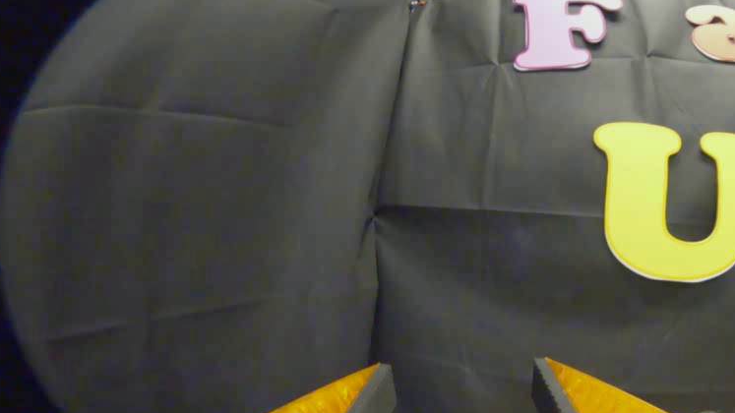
Question: Estimate how far from the lens pixel (x=293, y=216) is. Report lengths in mm.
Answer: around 662 millimeters

Question: How far is pixel (x=269, y=294) from me, looking through this camera, in mm?
Answer: around 612 millimeters

Question: Estimate the distance from the camera to pixel (x=686, y=364). Report lengths in mm.
Answer: around 289 millimeters

Question: Which of pixel (x=429, y=158) and pixel (x=291, y=59) is the camera farther from?
Answer: pixel (x=429, y=158)

Question: camera to pixel (x=513, y=14) distance pls
Report lengths in mm.
Answer: around 670 millimeters

Question: Tell me the distance from the viewpoint to pixel (x=358, y=150). Report lengths in mm.
Answer: around 776 millimeters

